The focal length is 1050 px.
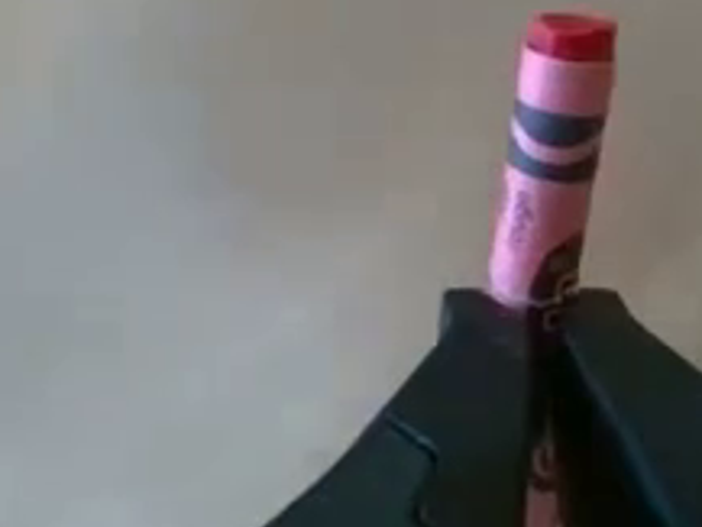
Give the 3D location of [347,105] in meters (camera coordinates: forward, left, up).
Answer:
(0.134, 0.000, 0.020)

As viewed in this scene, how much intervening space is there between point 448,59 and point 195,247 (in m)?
0.043

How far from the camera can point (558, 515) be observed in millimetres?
92

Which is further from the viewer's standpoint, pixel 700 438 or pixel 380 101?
pixel 380 101

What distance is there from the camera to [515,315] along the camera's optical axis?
0.096m

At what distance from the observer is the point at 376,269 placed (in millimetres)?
140

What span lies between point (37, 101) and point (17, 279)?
25 millimetres

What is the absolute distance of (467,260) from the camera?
13.7 centimetres

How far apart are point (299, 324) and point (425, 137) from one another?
0.031 meters

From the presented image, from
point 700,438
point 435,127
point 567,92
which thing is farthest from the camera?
point 435,127

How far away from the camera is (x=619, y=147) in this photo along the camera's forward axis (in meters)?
0.129

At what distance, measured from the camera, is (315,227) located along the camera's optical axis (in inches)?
5.50

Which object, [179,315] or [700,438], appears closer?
[700,438]

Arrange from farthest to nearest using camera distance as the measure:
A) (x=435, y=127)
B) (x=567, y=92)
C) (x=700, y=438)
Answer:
1. (x=435, y=127)
2. (x=567, y=92)
3. (x=700, y=438)

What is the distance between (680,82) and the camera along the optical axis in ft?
0.409

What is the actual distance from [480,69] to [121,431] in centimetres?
7.3

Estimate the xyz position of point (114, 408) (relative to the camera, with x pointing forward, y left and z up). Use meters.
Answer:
(0.154, 0.033, -0.020)

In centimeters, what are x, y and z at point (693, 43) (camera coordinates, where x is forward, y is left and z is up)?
(12.3, -4.2, 2.7)

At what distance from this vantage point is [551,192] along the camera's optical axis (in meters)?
0.095

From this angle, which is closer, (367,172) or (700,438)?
(700,438)

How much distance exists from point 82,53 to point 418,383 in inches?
3.14

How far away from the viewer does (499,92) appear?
0.425 feet

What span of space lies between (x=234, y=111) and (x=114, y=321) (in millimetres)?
35
